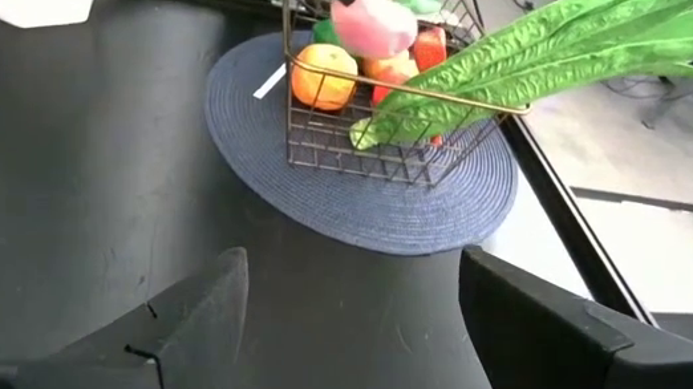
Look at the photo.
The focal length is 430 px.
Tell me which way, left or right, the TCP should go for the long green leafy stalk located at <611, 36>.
Right.
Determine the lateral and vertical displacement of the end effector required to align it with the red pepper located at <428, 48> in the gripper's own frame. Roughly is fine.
9 centimeters to the right, 4 centimeters up.
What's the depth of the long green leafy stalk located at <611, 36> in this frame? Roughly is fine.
29 centimeters.
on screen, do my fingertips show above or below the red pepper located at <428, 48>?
Below.
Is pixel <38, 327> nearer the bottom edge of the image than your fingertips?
Yes.
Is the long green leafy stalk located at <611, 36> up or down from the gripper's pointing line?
Up.
